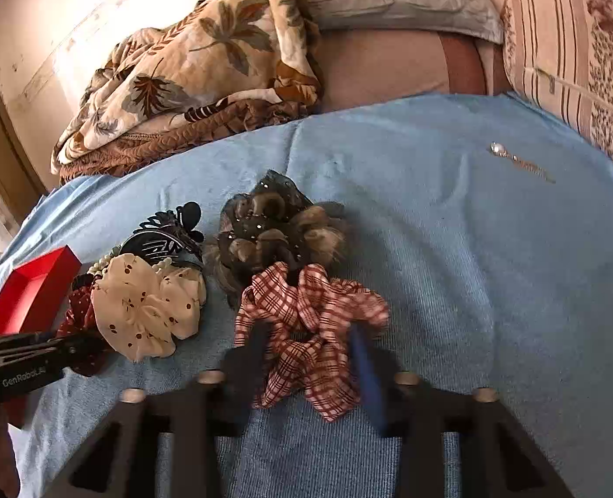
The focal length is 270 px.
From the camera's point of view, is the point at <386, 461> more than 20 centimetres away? no
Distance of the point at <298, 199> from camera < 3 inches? no
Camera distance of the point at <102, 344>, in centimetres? 14.7 centimetres
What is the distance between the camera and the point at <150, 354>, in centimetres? 13.8 centimetres
